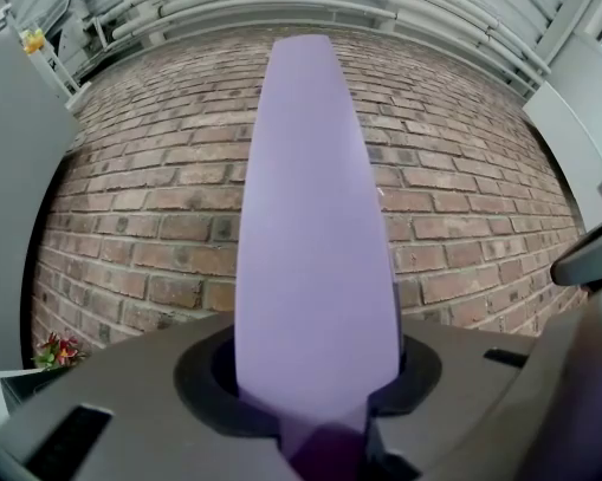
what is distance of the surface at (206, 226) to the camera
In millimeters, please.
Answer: around 306 mm
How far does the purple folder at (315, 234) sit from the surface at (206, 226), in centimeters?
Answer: around 29 cm
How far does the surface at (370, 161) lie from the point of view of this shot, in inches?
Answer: around 14 in
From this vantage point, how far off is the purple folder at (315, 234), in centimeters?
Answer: around 7 cm
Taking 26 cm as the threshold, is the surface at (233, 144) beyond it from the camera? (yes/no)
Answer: yes
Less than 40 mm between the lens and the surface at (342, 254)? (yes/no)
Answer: no
